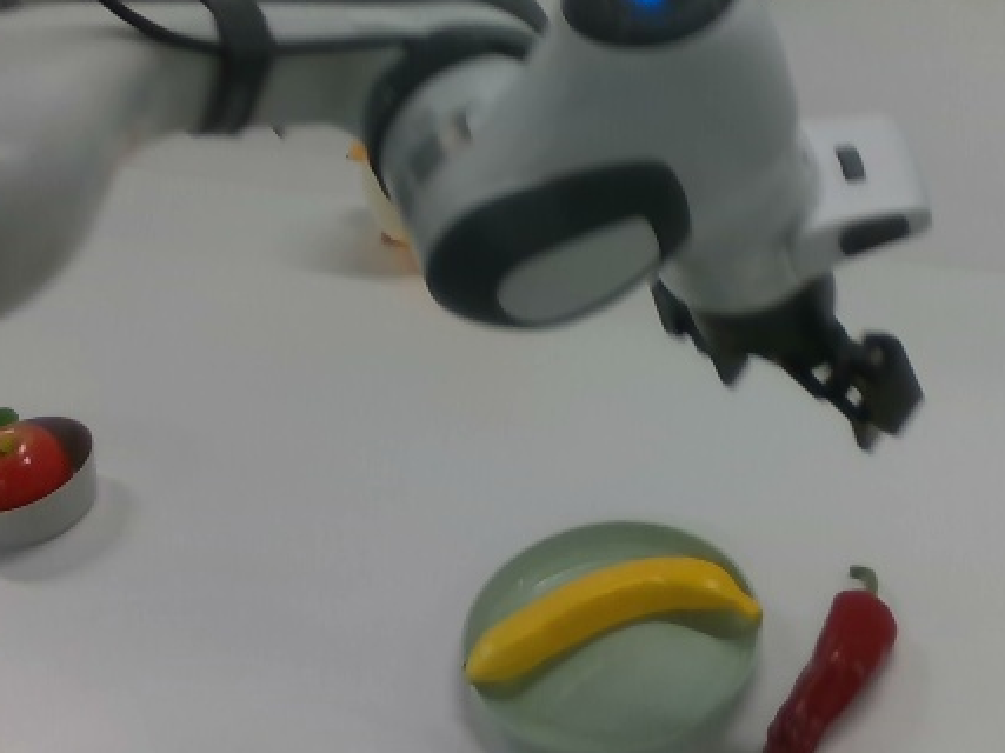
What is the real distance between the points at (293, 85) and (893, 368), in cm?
32.5
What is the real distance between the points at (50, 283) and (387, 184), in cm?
16.3
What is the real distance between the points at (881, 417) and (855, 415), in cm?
2.0
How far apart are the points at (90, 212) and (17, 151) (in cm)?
4.3
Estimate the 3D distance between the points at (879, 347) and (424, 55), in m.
0.271
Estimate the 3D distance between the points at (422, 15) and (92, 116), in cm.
17.3
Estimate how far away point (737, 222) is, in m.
0.613
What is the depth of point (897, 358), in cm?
71.4
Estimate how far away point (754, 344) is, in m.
0.699
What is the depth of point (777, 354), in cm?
70.6
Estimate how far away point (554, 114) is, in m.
0.554
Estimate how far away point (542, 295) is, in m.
0.583
